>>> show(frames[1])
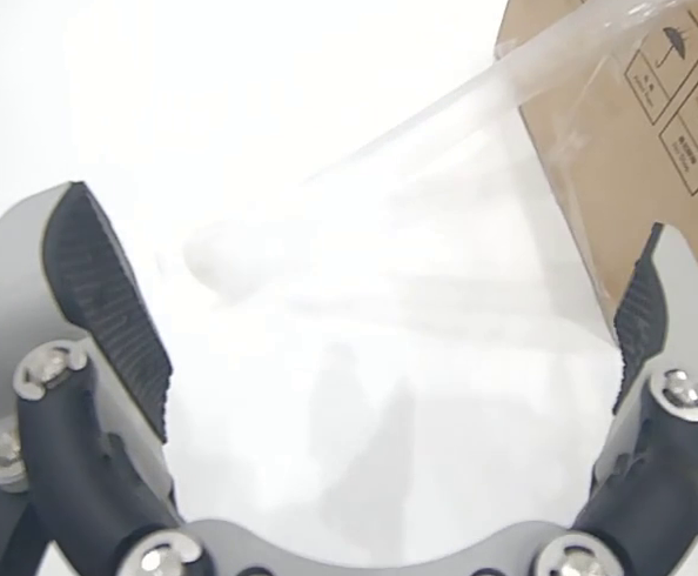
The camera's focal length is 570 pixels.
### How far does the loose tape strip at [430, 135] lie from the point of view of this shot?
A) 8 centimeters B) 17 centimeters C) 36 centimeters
C

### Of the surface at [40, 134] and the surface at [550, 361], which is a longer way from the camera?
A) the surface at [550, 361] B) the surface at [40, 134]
B

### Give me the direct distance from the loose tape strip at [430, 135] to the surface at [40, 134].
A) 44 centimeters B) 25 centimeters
B

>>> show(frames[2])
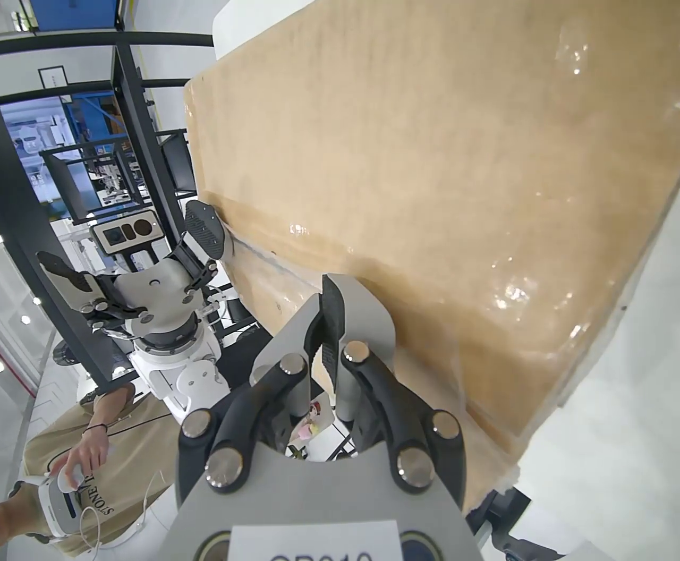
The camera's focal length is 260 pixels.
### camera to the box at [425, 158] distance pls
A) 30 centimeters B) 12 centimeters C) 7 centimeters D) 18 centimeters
C

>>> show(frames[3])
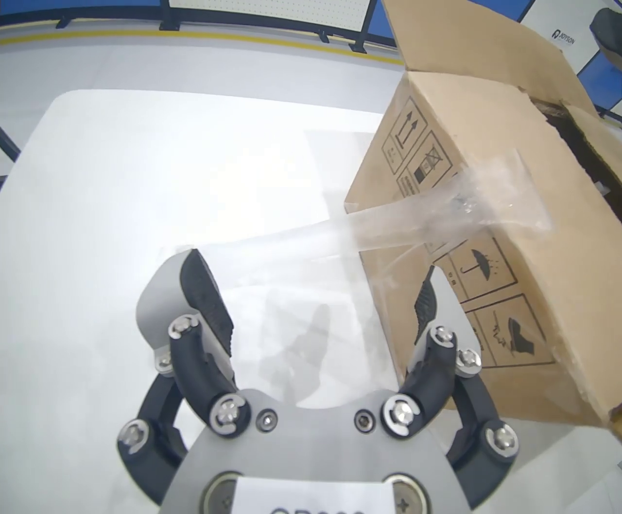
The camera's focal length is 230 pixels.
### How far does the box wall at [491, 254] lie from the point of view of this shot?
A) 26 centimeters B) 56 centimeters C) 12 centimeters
C

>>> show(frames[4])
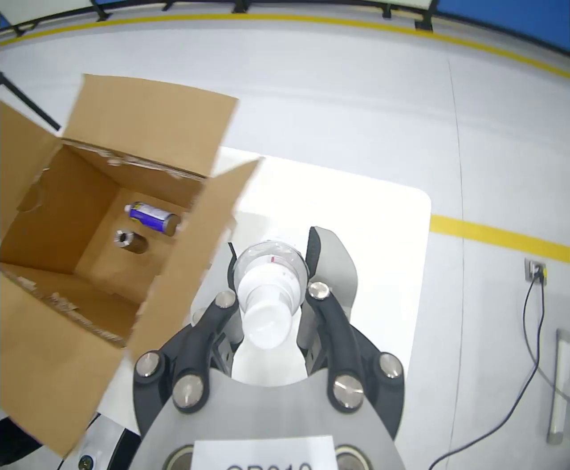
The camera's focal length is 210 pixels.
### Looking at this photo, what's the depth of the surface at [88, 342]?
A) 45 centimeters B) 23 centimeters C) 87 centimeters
B

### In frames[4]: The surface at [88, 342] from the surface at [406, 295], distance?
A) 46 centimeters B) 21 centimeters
A

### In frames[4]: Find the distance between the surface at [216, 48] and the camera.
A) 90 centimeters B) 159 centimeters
B

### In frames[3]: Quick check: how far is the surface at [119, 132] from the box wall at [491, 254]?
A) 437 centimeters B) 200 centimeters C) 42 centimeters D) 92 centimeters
C

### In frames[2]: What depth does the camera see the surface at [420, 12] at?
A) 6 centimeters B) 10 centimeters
A

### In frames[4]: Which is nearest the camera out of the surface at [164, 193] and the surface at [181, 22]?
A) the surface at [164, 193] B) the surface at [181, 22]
A

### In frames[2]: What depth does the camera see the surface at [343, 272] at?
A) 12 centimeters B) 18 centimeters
A

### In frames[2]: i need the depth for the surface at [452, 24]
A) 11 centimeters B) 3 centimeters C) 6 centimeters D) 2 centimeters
C

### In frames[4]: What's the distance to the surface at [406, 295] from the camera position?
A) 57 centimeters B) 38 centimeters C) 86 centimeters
B

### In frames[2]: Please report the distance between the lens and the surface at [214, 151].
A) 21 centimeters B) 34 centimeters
A

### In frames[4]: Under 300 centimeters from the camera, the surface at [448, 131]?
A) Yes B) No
A

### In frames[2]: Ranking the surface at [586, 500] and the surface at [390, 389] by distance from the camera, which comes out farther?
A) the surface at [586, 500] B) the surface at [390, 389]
A

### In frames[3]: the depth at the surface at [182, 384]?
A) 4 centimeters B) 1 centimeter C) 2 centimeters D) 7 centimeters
D

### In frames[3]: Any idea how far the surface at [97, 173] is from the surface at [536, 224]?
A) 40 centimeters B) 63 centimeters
A

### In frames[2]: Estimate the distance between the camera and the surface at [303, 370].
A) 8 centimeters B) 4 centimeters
A

